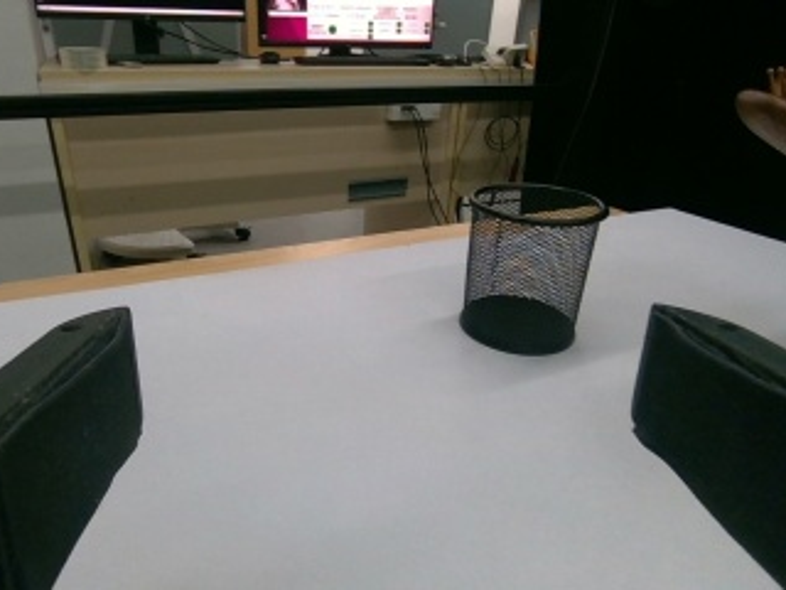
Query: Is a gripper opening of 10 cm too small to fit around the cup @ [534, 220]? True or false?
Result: false
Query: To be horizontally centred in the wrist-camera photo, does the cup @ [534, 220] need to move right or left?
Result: left
